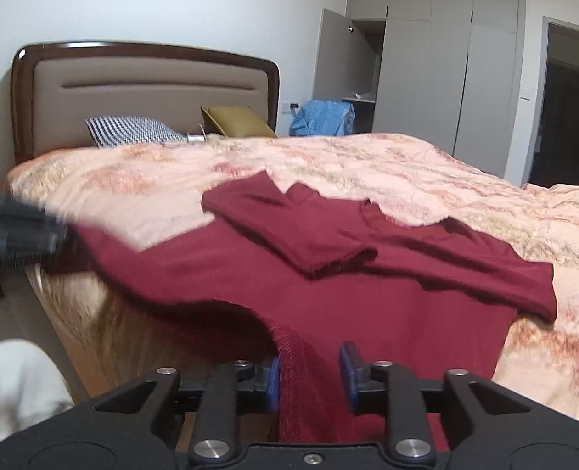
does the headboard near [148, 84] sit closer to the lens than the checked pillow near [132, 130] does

no

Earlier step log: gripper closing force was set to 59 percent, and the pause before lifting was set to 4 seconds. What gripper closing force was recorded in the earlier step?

59 percent

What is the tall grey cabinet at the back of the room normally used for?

Storing clothes and household items

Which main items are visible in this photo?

Bed, headboard, cushions, maroon garment, blue bag, wardrobe, gripper

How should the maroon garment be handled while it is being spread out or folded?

Grip the edges gently and avoid snagging the fabric

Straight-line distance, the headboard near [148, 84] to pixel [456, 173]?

1.63 m

